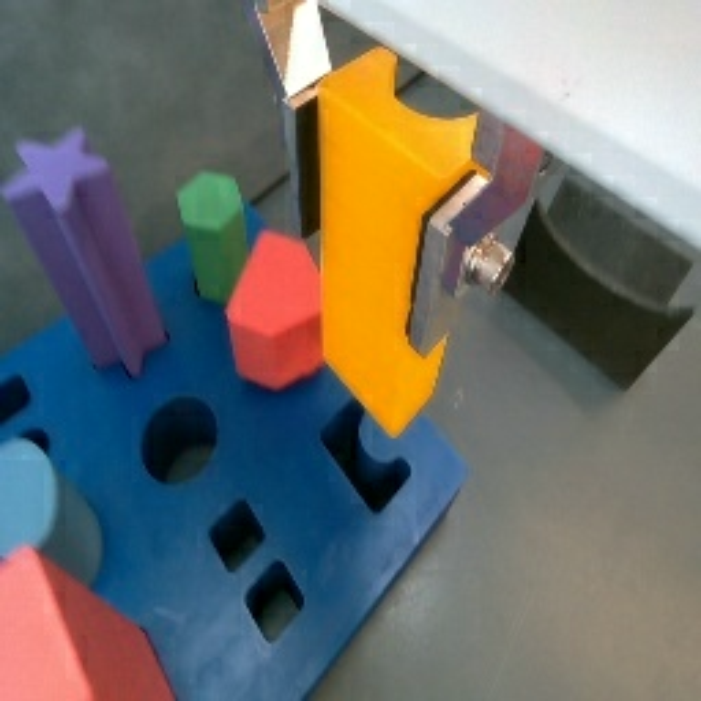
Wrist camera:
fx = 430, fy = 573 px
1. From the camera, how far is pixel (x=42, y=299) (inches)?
12.1 in
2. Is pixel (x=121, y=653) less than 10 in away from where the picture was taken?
Yes
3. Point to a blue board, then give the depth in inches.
(x=329, y=590), 8.6 in
